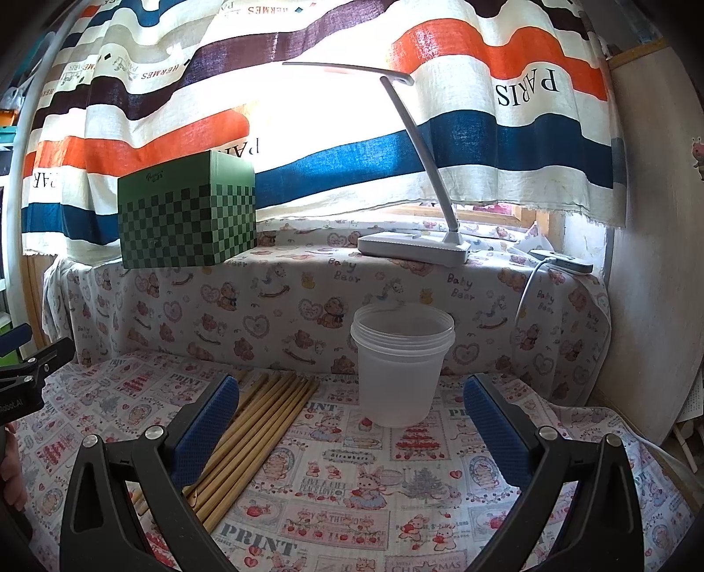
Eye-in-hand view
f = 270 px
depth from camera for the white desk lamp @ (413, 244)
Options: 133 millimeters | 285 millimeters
285 millimeters
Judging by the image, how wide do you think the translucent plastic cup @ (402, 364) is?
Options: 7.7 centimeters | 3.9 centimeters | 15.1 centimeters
7.7 centimeters
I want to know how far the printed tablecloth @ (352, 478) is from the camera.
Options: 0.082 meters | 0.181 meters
0.181 meters
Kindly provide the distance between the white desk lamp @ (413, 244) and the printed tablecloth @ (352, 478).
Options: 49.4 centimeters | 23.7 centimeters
23.7 centimeters
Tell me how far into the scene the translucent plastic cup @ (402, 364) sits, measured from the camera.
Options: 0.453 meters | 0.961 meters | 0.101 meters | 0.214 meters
0.214 meters
